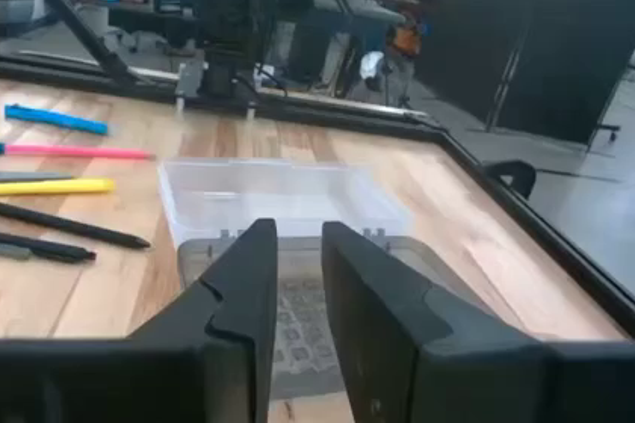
Does the black pen seen at (5,210) lie left or right of the jaws? Left.
Would the hand remain short of the black pen seen at (5,210) following a 10 centimetres forward move along its axis? Write 1 for yes and 0 for no. 1
